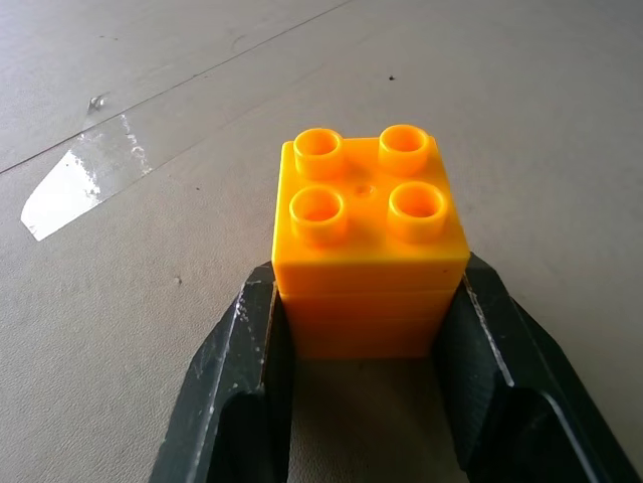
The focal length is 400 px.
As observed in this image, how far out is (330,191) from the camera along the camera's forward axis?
69 mm

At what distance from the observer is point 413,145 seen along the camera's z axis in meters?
0.079

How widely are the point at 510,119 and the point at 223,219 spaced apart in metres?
0.104

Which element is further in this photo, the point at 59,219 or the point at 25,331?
the point at 59,219

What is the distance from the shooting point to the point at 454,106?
0.146 m

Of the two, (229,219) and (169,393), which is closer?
(169,393)

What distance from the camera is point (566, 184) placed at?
11.9 cm

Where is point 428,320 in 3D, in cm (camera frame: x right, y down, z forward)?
(2.1, 1.5, 7.7)

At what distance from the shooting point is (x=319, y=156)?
75 millimetres

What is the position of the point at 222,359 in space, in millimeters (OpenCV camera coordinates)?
(-15, 18, 62)

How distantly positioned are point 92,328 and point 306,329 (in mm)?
56

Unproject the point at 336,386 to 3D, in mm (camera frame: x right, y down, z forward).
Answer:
(3, 30, 84)

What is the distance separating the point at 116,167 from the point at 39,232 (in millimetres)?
32

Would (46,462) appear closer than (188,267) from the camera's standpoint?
Yes

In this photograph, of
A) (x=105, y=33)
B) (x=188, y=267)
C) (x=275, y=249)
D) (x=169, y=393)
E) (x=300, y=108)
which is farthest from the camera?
(x=105, y=33)

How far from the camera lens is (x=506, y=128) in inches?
5.35

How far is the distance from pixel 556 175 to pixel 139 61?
0.576ft

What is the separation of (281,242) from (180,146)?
9.1cm

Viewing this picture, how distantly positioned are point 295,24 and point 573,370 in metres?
0.185

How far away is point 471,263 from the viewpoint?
3.00 inches

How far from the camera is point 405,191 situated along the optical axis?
6.9 cm

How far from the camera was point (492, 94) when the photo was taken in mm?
149

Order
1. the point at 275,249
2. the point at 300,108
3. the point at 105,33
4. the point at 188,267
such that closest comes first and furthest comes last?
the point at 275,249 < the point at 188,267 < the point at 300,108 < the point at 105,33
